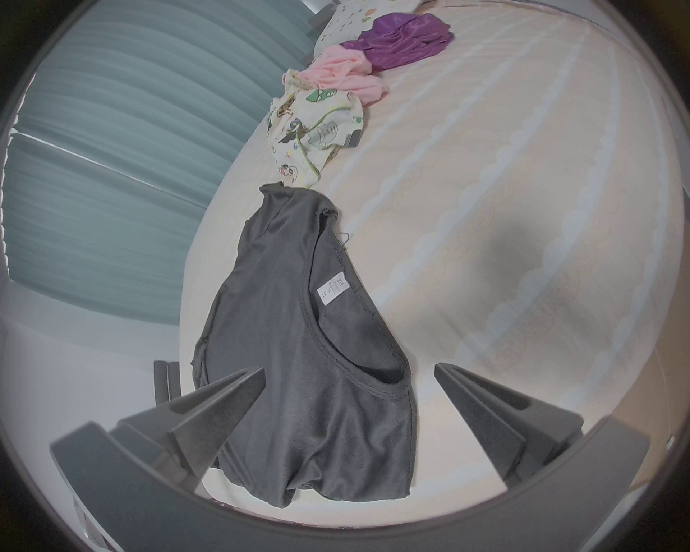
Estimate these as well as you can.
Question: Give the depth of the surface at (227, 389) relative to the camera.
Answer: approximately 61 millimetres

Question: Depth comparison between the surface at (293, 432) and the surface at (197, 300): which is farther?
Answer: the surface at (197, 300)

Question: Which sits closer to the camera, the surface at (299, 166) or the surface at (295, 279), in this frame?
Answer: the surface at (295, 279)

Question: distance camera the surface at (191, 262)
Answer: approximately 941 millimetres

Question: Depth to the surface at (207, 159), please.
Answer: approximately 1035 millimetres

